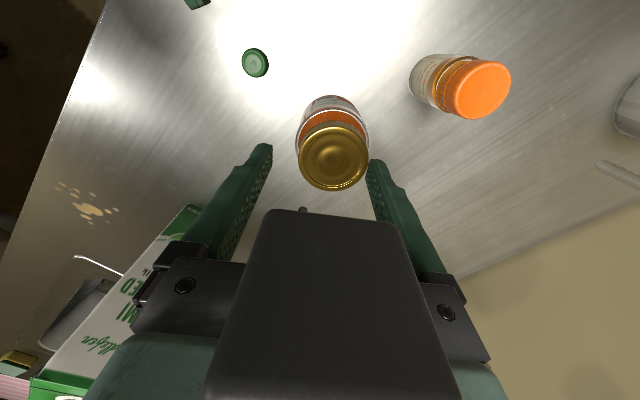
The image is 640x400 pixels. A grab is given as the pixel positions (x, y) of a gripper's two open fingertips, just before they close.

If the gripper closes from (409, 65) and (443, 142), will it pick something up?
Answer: No

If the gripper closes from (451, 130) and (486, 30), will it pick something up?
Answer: Yes

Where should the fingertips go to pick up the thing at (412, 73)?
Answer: [[438, 123], [481, 41]]

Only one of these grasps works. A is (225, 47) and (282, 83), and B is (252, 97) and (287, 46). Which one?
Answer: A

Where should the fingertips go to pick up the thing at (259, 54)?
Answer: [[248, 34], [263, 87]]

